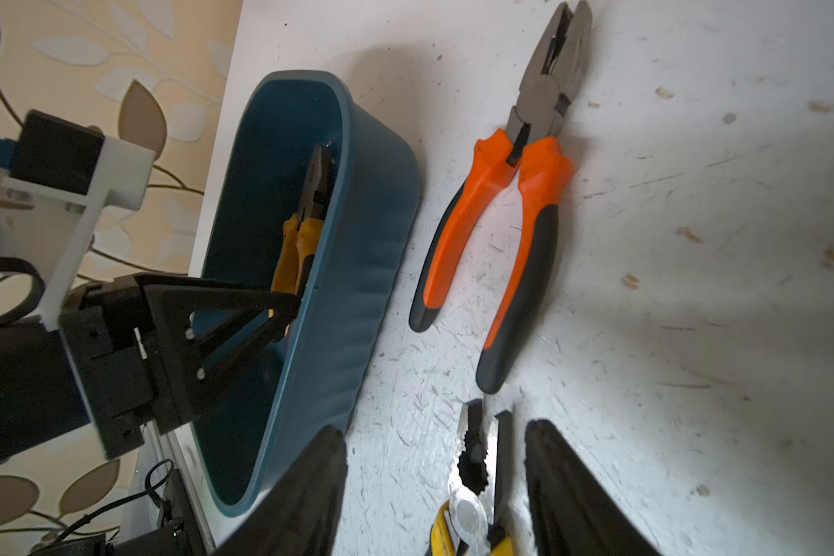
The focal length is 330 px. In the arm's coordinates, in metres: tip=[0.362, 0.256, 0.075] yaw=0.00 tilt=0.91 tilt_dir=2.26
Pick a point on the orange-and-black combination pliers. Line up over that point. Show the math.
Orange-and-black combination pliers: pixel (524, 149)
Where the gripper would land: (526, 405)
Offset right in the picture ≈ 0.013 m
Offset up in the picture ≈ 0.103 m
Picture right, in the arm's axes = (cos(yaw), sin(yaw)) = (cos(0.00), sin(0.00)) = (1.000, 0.000)
Picture up, in the arm's axes = (-sin(yaw), cos(yaw)) = (0.000, 1.000)
Move = offset right · picture right + offset up · picture up = 0.013 · (1.000, 0.000) + 0.103 · (0.000, 1.000) = (0.013, 0.103) m
Target = tip + move = (0.362, 0.256) + (0.013, 0.103) = (0.375, 0.359) m
Distance to move = √(0.013² + 0.103²) = 0.104 m
Lined up before moving (within 0.02 m)? 0.104 ≥ 0.02, so no
